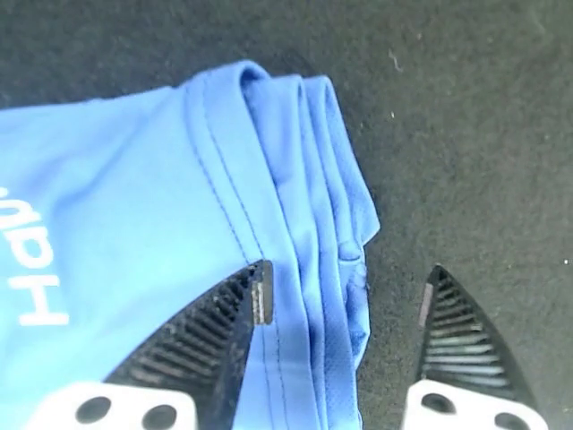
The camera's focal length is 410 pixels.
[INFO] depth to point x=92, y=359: 13.0 cm
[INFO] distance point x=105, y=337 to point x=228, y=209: 5.9 cm
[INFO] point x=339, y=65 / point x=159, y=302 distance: 9.2 cm
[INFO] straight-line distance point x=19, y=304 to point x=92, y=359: 3.0 cm
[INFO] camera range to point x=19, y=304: 13.1 cm
